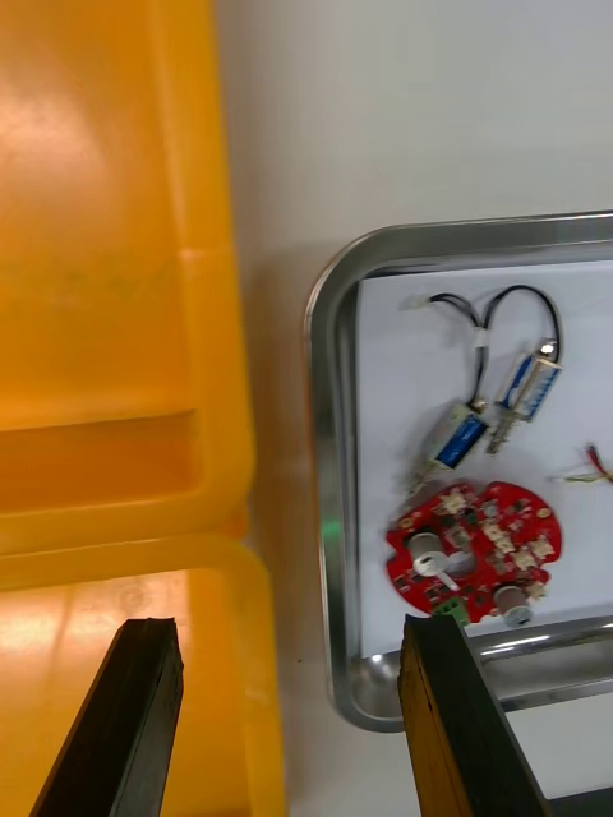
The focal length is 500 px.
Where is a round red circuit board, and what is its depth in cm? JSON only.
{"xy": [503, 534], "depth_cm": 25.3}
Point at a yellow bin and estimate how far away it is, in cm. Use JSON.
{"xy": [124, 406], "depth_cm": 22.2}
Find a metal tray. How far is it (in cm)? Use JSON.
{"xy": [584, 656], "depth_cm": 28.7}
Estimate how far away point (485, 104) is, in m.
0.206
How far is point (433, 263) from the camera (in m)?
0.202
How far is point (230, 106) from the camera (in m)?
0.193
